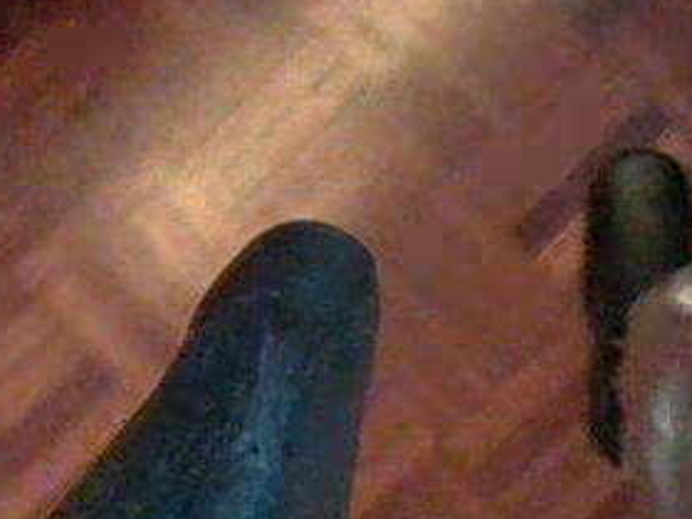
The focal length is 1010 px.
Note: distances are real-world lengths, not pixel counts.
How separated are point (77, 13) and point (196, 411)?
2.098 feet

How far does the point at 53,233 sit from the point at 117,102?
9.3cm

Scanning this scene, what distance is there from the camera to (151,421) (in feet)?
0.231

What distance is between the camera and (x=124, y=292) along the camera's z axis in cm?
67.4

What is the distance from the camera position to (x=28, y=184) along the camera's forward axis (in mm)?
681

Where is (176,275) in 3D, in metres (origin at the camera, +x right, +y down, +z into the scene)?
(-0.104, 0.009, 0.668)

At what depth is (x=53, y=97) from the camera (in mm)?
674

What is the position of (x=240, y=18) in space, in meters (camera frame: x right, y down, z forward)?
(-0.064, -0.152, 0.650)

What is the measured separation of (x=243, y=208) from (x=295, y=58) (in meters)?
0.101

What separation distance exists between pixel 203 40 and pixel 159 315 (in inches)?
6.93

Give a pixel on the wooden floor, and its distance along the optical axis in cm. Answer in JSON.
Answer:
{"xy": [226, 124], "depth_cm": 65.6}

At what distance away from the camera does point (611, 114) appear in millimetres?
616

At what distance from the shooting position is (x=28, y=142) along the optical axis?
67.9cm

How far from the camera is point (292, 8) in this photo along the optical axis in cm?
64.4

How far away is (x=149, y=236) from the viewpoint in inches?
26.34
